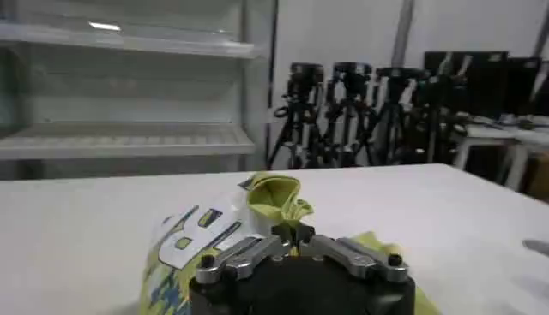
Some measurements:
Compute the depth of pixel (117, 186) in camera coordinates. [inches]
22.1 in.
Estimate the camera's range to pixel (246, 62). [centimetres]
136.9 cm.
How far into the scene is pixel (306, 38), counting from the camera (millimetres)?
1653 mm.
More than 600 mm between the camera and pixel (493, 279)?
No.
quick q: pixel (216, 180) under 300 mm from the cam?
No.
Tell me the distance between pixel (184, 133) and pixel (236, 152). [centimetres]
27.8 cm.
